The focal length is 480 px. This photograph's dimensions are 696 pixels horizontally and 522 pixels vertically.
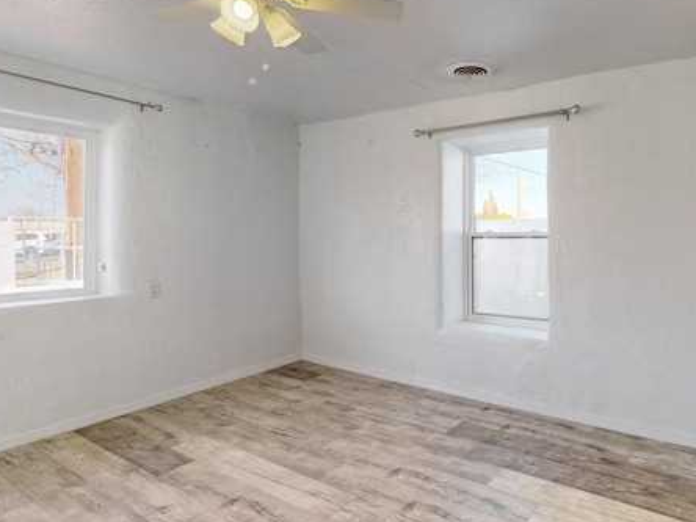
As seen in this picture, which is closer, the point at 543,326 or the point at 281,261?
the point at 543,326

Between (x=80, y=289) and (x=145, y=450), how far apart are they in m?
1.27

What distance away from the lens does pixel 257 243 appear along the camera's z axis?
437 centimetres

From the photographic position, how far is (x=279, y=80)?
3284mm

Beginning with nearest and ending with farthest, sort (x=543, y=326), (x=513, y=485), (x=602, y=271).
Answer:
(x=513, y=485), (x=602, y=271), (x=543, y=326)

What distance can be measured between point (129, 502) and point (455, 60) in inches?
114

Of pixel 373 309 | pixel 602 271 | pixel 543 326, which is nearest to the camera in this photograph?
pixel 602 271

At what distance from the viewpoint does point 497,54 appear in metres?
2.65

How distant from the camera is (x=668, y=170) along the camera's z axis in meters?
2.73

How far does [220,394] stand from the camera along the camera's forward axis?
391 cm

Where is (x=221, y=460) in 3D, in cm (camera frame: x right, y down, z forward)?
(-70, 111, 282)

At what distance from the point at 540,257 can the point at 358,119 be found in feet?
6.44

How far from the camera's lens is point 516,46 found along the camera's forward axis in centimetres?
253

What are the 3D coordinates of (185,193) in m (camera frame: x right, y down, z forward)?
(-1.26, -0.54, 3.83)

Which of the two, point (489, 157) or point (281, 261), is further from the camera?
point (281, 261)

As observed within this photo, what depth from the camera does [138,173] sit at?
356 centimetres

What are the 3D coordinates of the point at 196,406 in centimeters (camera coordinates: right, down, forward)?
(-109, 106, 366)

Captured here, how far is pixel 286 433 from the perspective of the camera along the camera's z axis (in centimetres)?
315

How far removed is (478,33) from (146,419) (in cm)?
323

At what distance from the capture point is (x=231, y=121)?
406cm

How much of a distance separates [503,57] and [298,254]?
2.73m

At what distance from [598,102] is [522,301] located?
1559mm
